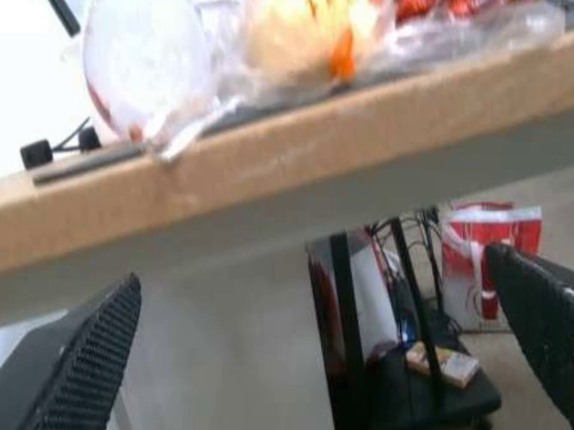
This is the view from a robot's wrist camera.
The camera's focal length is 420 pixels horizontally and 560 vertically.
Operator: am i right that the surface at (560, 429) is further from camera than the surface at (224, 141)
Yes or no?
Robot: yes
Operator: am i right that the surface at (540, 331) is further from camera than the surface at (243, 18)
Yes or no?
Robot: no
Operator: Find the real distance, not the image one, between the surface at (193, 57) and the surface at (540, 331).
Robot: 155 millimeters
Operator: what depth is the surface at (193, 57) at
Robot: 190 millimeters
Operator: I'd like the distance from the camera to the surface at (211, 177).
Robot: 168 millimeters
